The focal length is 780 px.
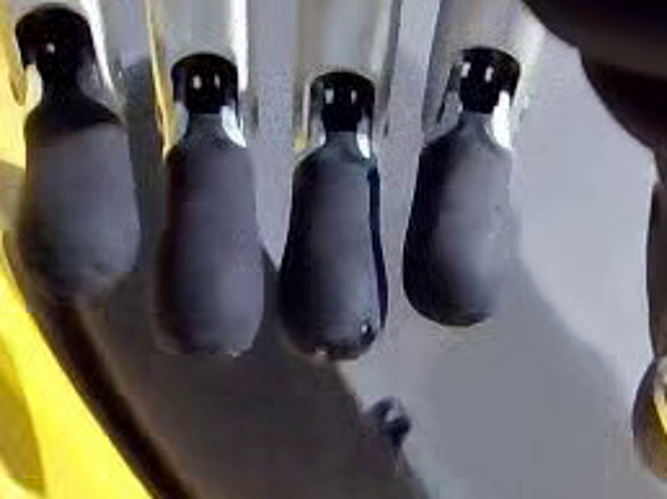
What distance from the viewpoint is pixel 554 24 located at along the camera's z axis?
0.073 metres

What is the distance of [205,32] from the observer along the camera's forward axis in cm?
12.9

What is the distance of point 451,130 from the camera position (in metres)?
0.131

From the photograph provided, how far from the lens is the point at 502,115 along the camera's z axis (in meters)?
0.131

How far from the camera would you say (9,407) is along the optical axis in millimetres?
156

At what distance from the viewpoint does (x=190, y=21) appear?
0.128 m

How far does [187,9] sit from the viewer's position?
0.127m

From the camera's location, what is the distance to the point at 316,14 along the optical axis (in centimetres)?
12.6
